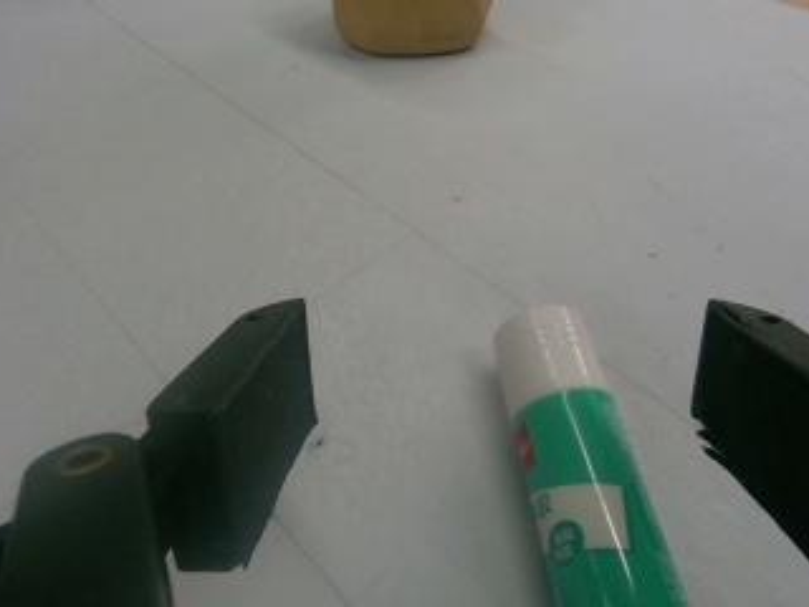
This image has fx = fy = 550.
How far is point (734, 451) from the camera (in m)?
0.089
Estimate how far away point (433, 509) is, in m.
0.136
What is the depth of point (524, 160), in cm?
22.5
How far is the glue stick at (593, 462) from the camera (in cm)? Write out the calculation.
Real span ≈ 2.4 cm
Edges: (527, 484), (631, 450)
Span in the image = √((631 − 527)² + (484 − 450)²) = 109 px
Depth = focal length × real span ÷ span in the image = 550 × 2.4 ÷ 109 = 12.1 cm
